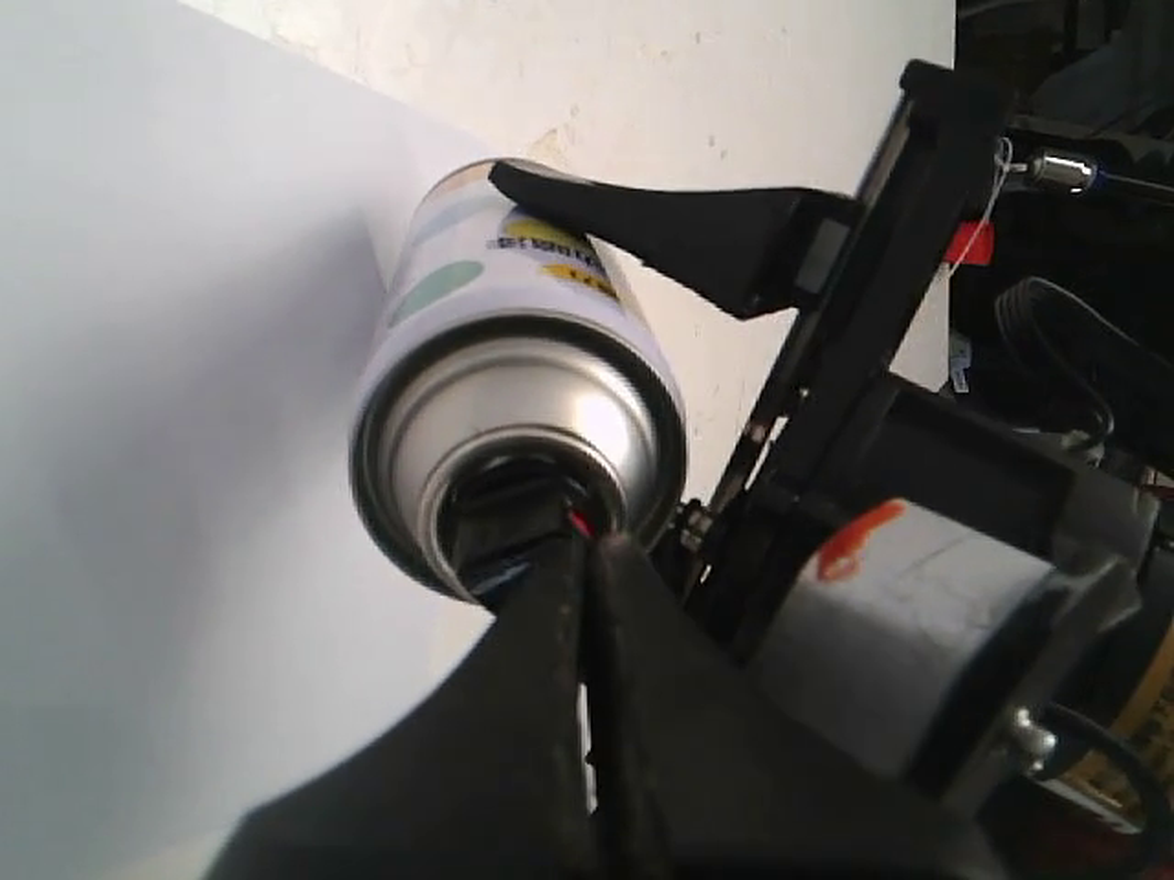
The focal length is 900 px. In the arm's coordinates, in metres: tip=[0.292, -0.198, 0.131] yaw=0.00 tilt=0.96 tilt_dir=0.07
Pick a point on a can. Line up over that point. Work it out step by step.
Can: pixel (525, 393)
Going straight down, the gripper lands at: (43, 427)
Offset right in the image ≈ 0.016 m
Offset up in the image ≈ 0.026 m
Image right, in the arm's axes = (cos(yaw), sin(yaw)) = (cos(0.00), sin(0.00)) = (1.000, 0.000)
Image up, in the arm's axes = (-sin(yaw), cos(yaw)) = (0.000, 1.000)
Move = offset right × image right + offset up × image up = 0.016 × (1.000, 0.000) + 0.026 × (0.000, 1.000) = (0.016, 0.026) m
Goal = tip + move = (0.292, -0.198) + (0.016, 0.026) = (0.308, -0.172) m
Length of the move = √(0.016² + 0.026²) = 0.031 m
Lined up already (within 0.02 m)? 0.031 ≥ 0.02, so no
